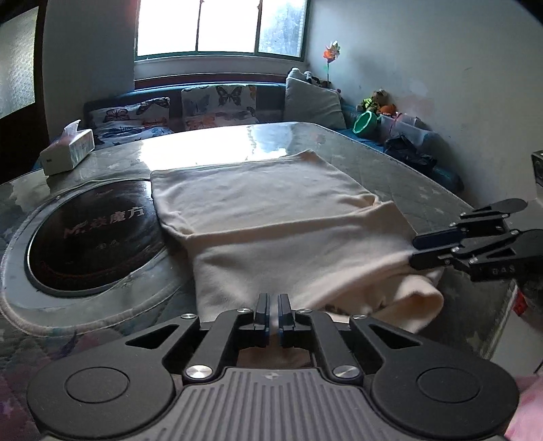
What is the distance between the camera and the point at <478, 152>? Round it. Depth: 4 feet.
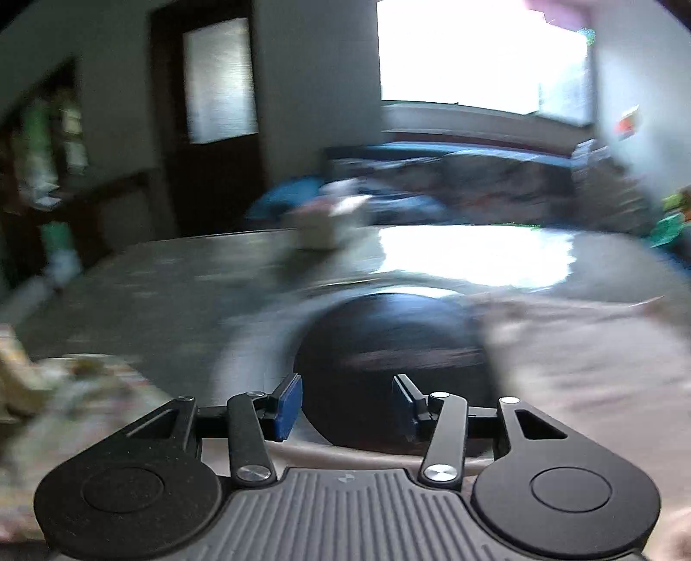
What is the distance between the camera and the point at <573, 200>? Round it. Depth: 5 feet.
